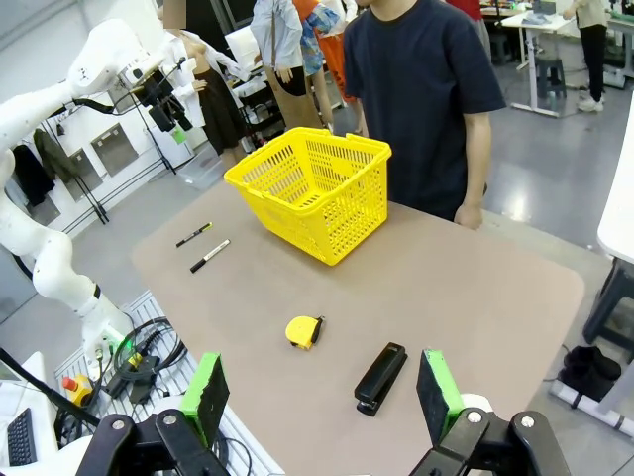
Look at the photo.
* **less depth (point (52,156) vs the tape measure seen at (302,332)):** the tape measure seen at (302,332)
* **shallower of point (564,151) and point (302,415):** point (302,415)
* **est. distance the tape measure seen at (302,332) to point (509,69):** 463.0 centimetres
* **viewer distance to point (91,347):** 92.5 centimetres
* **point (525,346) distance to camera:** 50.5 centimetres
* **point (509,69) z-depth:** 373.4 centimetres
